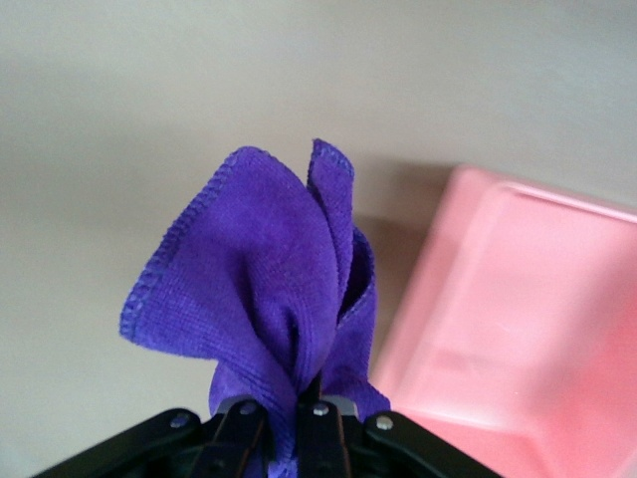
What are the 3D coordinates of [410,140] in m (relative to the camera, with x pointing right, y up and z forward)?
(0.079, 0.088, 0.339)

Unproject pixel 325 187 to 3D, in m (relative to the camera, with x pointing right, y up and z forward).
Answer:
(0.002, 0.020, 0.143)

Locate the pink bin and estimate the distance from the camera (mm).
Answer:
[518,318], 409 mm

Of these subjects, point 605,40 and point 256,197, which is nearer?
point 256,197

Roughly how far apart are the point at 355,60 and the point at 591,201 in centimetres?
25.2

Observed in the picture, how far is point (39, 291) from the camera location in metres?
0.409

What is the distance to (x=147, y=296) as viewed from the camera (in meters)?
0.117

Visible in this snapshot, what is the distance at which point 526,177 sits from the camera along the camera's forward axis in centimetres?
35.0

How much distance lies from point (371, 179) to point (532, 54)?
0.164 meters

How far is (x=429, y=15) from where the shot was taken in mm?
299

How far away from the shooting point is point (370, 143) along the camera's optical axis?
1.118 ft

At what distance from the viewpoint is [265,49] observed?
1.020 ft

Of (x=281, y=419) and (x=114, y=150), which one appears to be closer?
(x=281, y=419)

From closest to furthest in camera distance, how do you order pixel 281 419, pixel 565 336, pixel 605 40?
pixel 281 419
pixel 605 40
pixel 565 336

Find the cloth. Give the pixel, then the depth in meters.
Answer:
(269, 269), 0.129 meters

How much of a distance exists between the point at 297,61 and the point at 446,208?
18.6cm

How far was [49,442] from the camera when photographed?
505 mm

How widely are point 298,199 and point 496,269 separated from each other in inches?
12.35

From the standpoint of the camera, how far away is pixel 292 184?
0.137 m
